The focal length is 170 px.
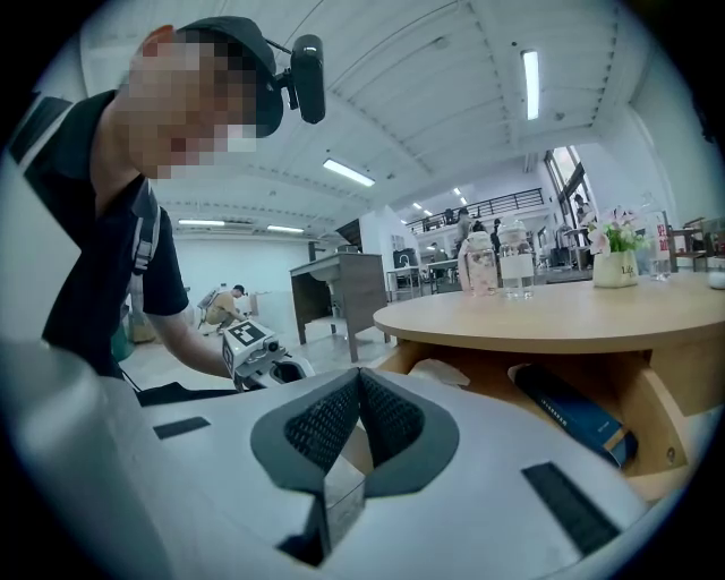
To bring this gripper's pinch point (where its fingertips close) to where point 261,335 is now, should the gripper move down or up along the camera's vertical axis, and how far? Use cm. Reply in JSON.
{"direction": "down", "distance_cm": 3.8}

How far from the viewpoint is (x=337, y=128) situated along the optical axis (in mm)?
2052

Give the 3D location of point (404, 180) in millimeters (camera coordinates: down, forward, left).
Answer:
(-2543, 3688, -1021)

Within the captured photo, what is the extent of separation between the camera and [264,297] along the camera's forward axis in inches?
109.18

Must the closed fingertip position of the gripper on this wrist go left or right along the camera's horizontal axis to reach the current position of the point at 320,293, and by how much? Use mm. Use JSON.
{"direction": "left", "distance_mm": 462}

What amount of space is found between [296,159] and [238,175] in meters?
1.101

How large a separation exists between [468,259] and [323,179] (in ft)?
12.858

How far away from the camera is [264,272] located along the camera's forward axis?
516.6cm

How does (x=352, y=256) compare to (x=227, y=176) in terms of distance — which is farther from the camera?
(x=227, y=176)

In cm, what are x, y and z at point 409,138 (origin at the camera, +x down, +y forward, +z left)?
(-254.3, 236.3, -80.9)

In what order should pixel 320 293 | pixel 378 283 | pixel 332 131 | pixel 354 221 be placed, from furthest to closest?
1. pixel 354 221
2. pixel 332 131
3. pixel 320 293
4. pixel 378 283

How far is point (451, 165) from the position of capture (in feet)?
9.974

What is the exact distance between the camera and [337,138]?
2273mm

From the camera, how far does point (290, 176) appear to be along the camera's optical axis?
307.2cm

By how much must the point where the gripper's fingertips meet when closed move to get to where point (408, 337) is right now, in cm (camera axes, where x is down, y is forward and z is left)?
(2.1, 13.5, -7.4)

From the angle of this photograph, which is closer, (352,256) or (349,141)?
(352,256)

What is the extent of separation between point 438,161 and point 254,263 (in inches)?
227.63

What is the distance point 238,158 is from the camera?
2181 millimetres

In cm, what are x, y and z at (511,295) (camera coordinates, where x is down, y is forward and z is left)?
(2.1, 33.7, -35.9)

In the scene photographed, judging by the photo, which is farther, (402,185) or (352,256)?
(402,185)

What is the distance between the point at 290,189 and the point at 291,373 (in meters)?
4.382

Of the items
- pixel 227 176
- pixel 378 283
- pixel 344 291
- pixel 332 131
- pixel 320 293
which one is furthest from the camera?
pixel 227 176

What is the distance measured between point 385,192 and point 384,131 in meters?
2.021

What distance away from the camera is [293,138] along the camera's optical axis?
2.116 m

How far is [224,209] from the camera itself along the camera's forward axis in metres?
3.578

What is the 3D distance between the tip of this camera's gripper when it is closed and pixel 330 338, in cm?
182.3

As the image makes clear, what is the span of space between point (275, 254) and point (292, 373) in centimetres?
597.3
